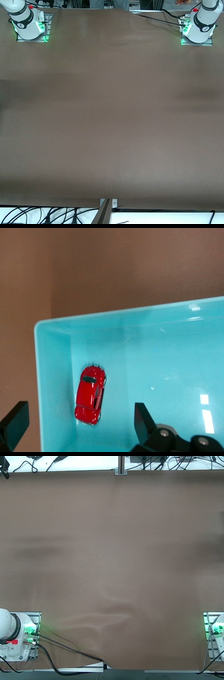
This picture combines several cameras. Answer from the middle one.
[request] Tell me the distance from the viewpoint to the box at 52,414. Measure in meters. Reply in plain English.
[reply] The photo places the box at 52,414 at a depth of 0.277 m.
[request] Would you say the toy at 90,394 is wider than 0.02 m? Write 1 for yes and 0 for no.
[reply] 1
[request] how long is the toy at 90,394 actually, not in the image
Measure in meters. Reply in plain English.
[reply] At full length, the toy at 90,394 measures close to 0.100 m.
